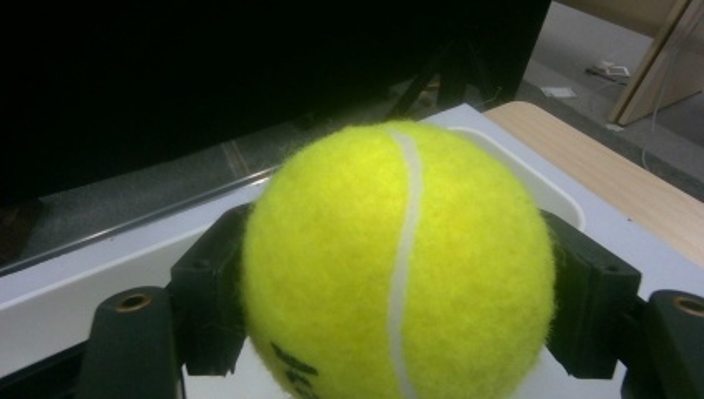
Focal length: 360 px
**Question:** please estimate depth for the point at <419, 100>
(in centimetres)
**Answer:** 163.2 centimetres

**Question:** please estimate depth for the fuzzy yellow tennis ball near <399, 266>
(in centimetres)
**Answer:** 4.8 centimetres

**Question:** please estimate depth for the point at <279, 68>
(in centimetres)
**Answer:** 107.8 centimetres

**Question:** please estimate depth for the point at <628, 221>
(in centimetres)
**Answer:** 29.2 centimetres

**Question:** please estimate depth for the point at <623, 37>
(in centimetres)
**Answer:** 191.7 centimetres

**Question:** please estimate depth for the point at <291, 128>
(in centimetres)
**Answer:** 154.3 centimetres

